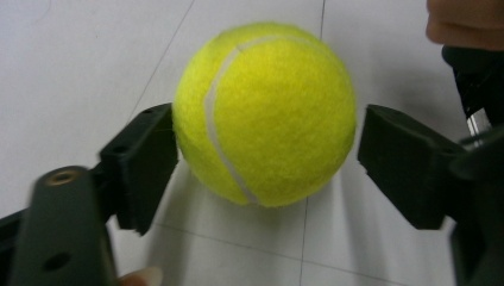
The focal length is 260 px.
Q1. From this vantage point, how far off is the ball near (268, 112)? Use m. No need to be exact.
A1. Around 0.07 meters.

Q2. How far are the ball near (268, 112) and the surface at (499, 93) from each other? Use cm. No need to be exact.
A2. Around 19 centimeters.

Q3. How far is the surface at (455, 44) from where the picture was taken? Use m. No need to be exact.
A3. Around 0.13 meters.

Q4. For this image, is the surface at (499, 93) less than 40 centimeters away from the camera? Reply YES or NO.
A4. YES.

